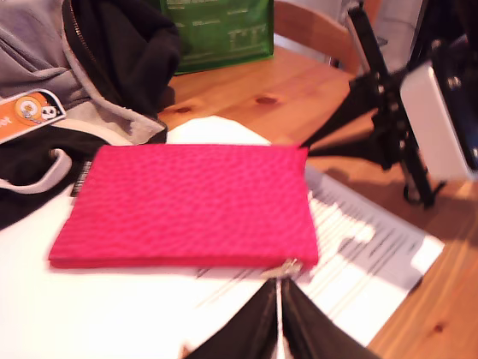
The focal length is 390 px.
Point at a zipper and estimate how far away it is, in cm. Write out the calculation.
Location: (283, 269)
Opposite edges: (268, 278), (301, 262)
Size in pixels = sqrt((301 - 268)**2 + (278 - 262)**2) = 37 px
Physical size ~ 2.9 cm
Depth = focal length * physical size / size in pixels = 390 * 2.9 / 37 = 30.6 cm
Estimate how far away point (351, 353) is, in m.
0.083
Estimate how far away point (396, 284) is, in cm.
30.2
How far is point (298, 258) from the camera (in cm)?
28.5
